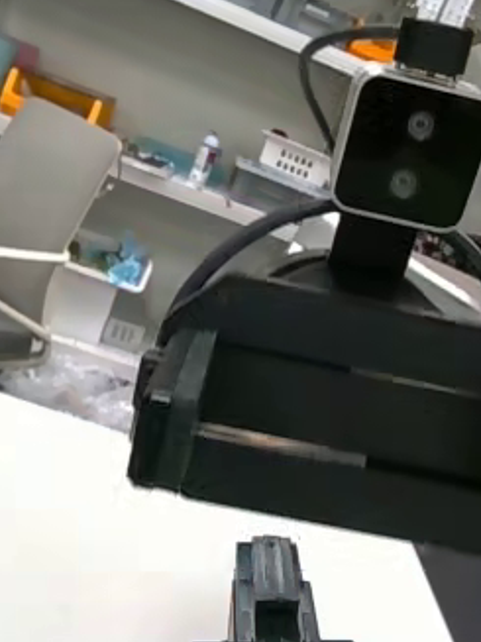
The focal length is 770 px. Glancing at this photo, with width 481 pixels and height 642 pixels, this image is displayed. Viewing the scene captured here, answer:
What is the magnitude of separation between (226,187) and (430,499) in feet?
8.91

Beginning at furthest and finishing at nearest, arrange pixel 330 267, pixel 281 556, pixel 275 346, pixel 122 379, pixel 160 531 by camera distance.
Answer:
pixel 122 379 → pixel 160 531 → pixel 330 267 → pixel 275 346 → pixel 281 556

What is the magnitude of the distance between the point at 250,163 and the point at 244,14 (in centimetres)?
48.7

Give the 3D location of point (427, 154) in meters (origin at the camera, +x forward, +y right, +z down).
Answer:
(0.233, 0.057, -0.051)

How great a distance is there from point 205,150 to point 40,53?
29.74 inches

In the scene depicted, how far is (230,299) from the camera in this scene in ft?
0.69

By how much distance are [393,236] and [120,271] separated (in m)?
2.52

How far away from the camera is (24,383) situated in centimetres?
248.9

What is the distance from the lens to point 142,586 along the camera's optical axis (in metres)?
0.73

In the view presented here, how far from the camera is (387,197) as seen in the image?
0.24 metres

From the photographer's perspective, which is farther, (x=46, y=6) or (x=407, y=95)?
(x=46, y=6)

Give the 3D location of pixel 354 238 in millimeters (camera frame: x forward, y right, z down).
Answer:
(261, 39, -28)

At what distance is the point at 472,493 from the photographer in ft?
0.70

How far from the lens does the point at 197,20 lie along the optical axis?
288.6cm

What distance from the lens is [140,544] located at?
31.09 inches

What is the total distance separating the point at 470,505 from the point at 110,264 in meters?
2.64

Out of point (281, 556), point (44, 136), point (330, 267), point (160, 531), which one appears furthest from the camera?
point (44, 136)

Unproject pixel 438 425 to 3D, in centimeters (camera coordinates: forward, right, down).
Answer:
(21.3, 5.6, 2.9)

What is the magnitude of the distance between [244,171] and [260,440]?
255.5cm

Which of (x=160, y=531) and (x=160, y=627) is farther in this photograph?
(x=160, y=531)

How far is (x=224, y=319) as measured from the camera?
210mm

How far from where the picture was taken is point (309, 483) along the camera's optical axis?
0.21 metres

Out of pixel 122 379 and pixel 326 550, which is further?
pixel 122 379
